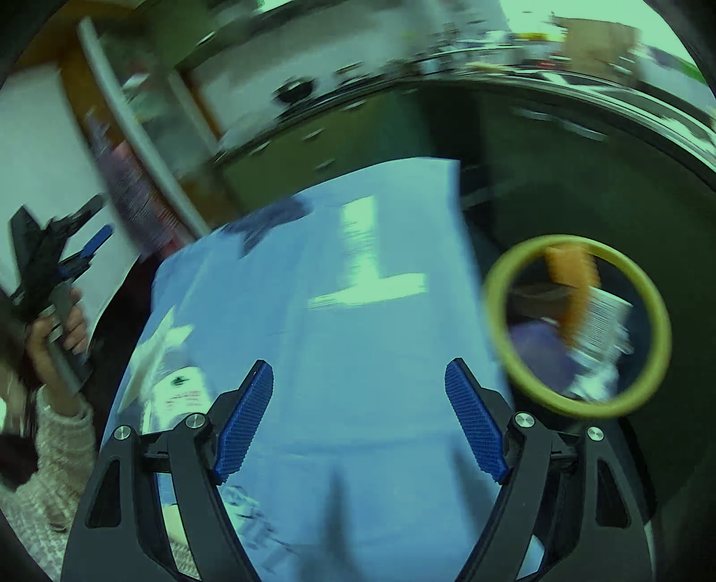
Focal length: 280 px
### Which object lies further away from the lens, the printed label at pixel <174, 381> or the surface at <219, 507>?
the printed label at pixel <174, 381>

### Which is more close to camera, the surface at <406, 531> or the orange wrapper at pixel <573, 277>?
the surface at <406, 531>

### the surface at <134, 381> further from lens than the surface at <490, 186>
no

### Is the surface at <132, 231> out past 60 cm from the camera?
yes

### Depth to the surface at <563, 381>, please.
about 21.5 cm

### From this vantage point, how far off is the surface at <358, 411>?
about 19.8 cm

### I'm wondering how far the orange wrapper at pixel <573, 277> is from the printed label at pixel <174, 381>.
about 43.7 cm

